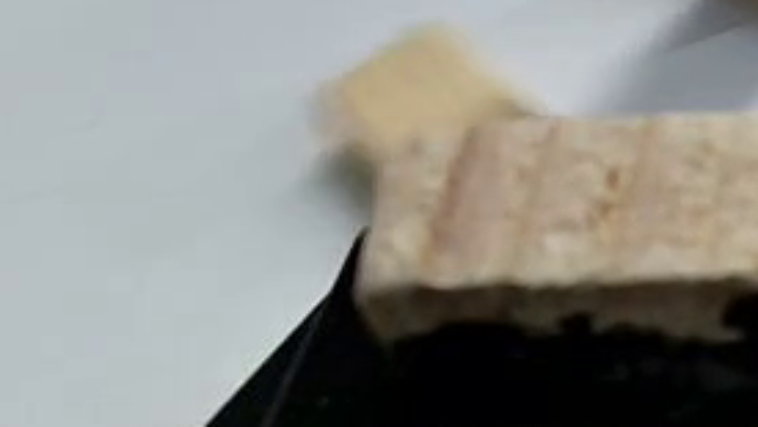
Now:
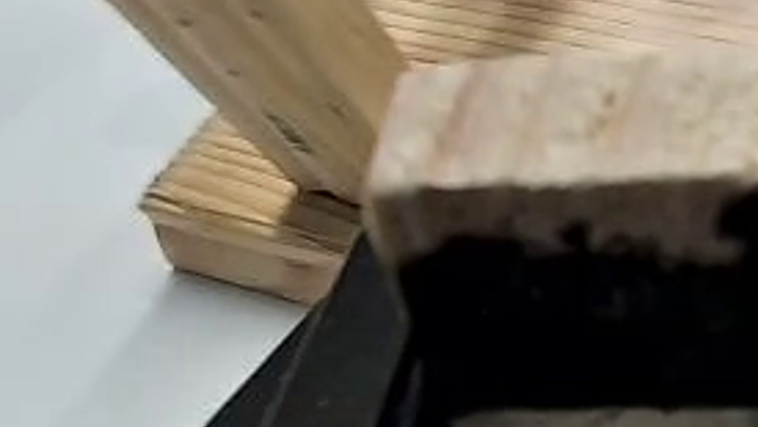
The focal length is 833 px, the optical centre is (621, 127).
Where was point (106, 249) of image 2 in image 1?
out of view
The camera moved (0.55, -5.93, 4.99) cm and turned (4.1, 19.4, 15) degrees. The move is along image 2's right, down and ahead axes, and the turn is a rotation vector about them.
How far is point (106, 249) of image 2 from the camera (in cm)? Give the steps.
Match in image 1: out of view, so can't triangulate
Depth ≈ 19.5 cm
